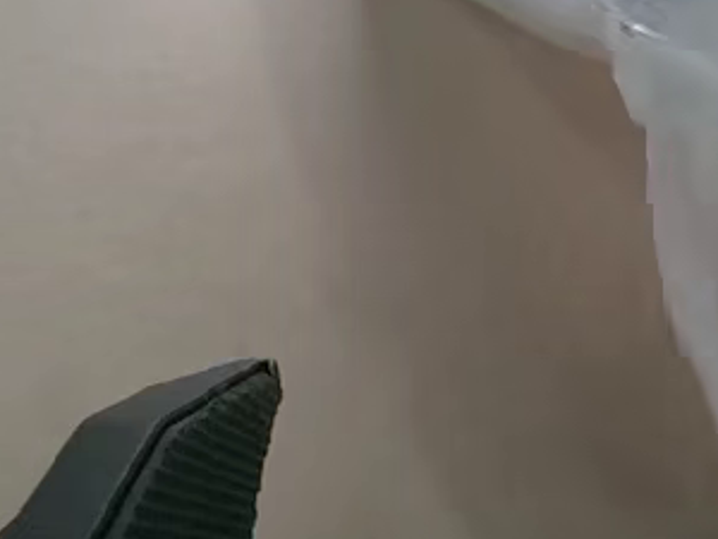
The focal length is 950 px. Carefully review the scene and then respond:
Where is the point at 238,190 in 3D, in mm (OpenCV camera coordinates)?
(-22, -14, 179)

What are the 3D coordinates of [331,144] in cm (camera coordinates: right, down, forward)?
(-0.5, -2.4, 18.7)

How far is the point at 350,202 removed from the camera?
177 mm

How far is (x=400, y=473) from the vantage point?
0.441ft

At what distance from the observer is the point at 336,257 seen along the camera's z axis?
168 mm

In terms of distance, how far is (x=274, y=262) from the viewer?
16.8 centimetres

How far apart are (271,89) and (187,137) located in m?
0.02

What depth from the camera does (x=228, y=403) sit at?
0.09 meters

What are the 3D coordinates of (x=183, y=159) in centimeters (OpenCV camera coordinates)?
(-3.2, -2.0, 18.5)

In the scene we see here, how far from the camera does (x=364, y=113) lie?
0.19 metres

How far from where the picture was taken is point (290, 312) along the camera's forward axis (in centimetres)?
16.0

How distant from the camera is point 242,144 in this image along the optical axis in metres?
0.19

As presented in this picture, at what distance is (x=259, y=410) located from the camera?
100 mm
